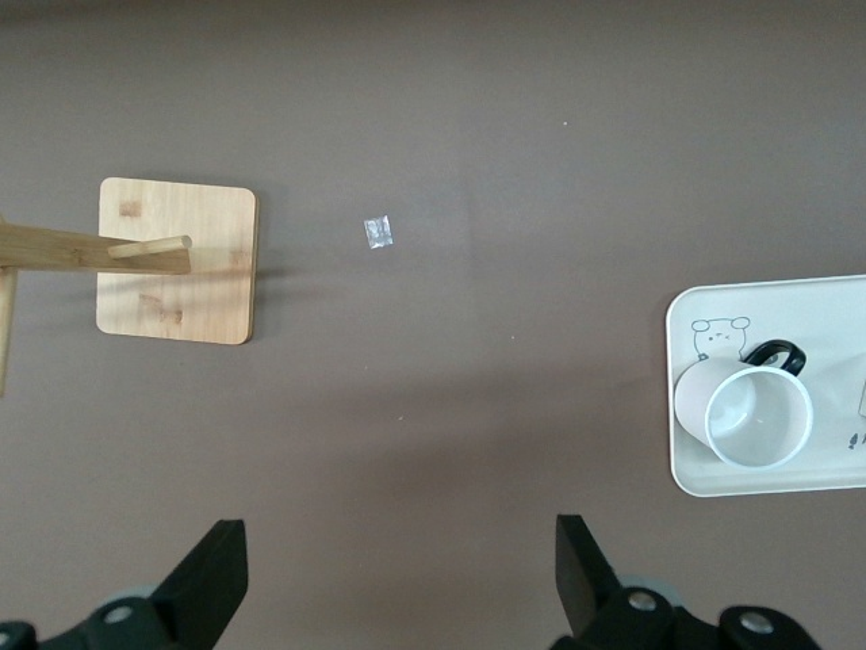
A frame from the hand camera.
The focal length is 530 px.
Please say if the wooden mug rack at pixel [177, 264] is on the left or right of the tool.
[A] left
[B] right
-> [A] left
How far is the small scrap at pixel [376, 230] from me, looking through this camera?
[A] 536mm
[B] 295mm
-> [A] 536mm
What up/down adjustment of the end effector, in its own frame, centers it on the wooden mug rack at pixel [177, 264]?
[A] 96mm down
[B] 96mm up
-> [B] 96mm up
What move in the plane normal to the approach direction makes the tool tip face the small scrap at pixel [376, 230] head-on?
[A] 52mm left / 131mm down
[B] 52mm left / 131mm up
[C] 52mm right / 131mm down
[D] 52mm right / 131mm up
-> [B] 52mm left / 131mm up
Going 500mm along the direction the fingers point: short of the wooden mug rack at pixel [177, 264] still?
[A] Yes
[B] No
-> [B] No
